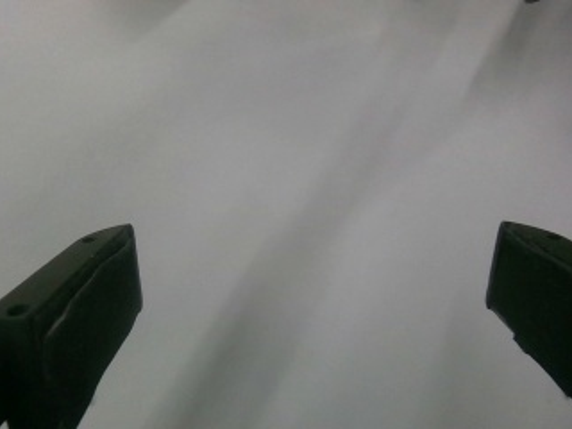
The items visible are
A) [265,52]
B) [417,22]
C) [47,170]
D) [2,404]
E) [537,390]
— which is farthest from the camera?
[417,22]

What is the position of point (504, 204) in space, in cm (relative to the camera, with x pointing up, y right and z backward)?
(0.5, 10.7, -19.1)

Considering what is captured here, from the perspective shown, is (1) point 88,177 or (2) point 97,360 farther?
(1) point 88,177

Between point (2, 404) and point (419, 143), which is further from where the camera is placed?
point (419, 143)

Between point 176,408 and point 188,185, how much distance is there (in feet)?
0.306

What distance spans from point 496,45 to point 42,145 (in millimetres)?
268

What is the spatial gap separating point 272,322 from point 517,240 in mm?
97

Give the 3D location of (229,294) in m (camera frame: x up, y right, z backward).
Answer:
(-0.032, -0.023, -0.157)

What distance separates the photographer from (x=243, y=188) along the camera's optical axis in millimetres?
181

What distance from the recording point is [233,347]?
0.148 m

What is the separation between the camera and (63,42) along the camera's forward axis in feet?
0.694

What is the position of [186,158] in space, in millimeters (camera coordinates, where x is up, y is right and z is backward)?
(27, -48, -185)

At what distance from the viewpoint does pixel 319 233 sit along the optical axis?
174 millimetres

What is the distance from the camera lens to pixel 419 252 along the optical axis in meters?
0.175

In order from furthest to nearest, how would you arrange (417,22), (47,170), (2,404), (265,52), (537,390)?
(417,22)
(265,52)
(47,170)
(537,390)
(2,404)

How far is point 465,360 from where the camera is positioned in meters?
0.155

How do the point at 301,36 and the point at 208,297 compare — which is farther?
the point at 301,36

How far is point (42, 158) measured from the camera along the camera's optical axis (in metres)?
0.177

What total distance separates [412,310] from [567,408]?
0.216 feet

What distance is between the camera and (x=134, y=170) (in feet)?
0.587

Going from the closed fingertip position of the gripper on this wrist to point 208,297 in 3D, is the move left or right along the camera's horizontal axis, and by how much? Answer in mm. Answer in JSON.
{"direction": "left", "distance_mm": 39}

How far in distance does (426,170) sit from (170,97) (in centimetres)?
13.7

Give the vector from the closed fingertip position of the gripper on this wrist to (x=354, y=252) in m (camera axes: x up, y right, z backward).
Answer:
(-0.010, 0.023, -0.059)

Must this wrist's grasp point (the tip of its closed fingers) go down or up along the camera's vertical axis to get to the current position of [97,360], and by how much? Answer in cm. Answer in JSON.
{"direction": "down", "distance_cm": 2.2}

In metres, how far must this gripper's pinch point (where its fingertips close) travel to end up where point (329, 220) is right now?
0.066

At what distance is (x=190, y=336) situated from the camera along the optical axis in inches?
5.83

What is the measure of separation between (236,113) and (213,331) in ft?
0.363
